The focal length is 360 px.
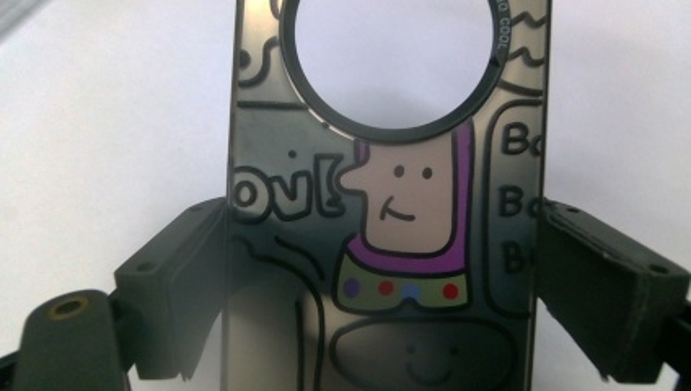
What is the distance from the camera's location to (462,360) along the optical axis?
75 mm

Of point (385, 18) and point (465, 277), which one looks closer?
point (465, 277)

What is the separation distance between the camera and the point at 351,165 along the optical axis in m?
0.075

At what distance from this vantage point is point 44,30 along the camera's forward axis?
224 millimetres

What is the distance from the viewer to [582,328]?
0.242 feet

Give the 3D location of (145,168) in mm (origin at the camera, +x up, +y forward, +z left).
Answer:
(14, 180, 102)

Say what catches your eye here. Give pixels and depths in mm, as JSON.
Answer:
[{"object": "dark phone case", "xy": [388, 202], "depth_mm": 75}]

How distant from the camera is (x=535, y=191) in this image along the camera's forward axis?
0.250 ft

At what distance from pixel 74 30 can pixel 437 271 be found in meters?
0.266

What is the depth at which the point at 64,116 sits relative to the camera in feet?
0.654

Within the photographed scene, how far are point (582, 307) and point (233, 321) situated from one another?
74mm

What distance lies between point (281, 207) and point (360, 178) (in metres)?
0.018

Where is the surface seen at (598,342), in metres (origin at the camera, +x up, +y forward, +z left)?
(-0.029, 0.070, -0.050)

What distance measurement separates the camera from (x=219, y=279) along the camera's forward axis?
8.2cm

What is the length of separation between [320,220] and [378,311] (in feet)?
0.076

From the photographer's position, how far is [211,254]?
7.7cm

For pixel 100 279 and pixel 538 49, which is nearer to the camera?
pixel 538 49
